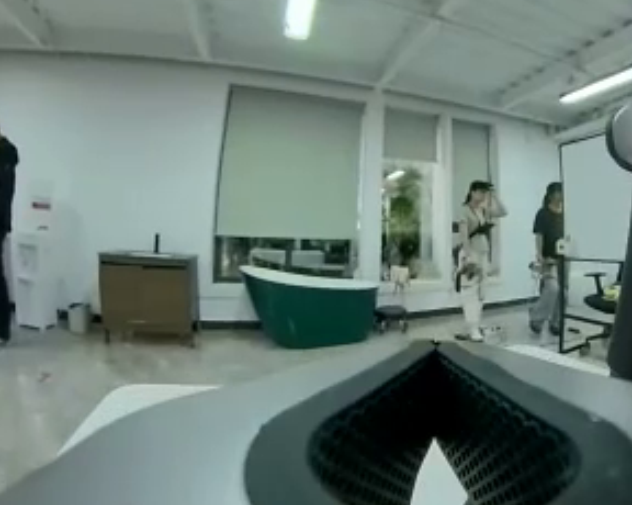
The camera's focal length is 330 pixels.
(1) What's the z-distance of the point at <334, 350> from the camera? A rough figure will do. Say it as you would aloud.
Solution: two hundred ninety-six centimetres
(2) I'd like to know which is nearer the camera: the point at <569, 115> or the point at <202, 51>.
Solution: the point at <202, 51>
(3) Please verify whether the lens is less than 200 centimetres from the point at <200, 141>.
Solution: no
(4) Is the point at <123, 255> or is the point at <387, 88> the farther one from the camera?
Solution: the point at <387, 88>
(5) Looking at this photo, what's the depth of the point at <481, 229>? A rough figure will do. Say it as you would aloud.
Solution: two hundred ninety-three centimetres
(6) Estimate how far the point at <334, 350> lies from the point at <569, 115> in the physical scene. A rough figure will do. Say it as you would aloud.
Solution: four hundred fifty-one centimetres
